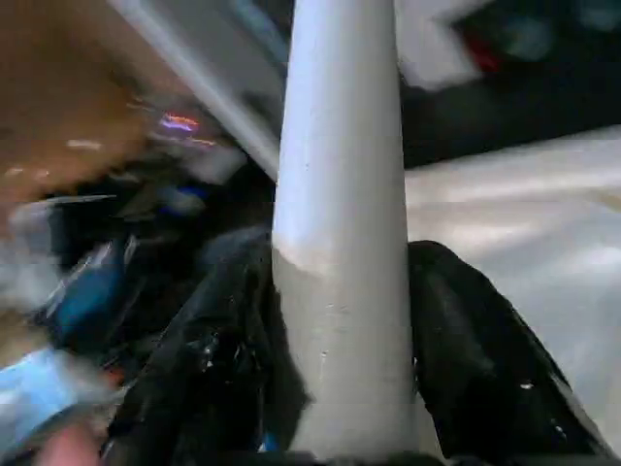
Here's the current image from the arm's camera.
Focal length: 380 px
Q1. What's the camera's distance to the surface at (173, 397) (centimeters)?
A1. 6.3 centimetres, roughly.

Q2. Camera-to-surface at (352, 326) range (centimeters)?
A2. Estimated at 8.1 centimetres.

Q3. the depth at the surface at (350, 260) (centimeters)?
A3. Close to 8.6 centimetres.

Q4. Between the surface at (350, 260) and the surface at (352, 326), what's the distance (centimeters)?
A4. The distance is about 1.5 centimetres.

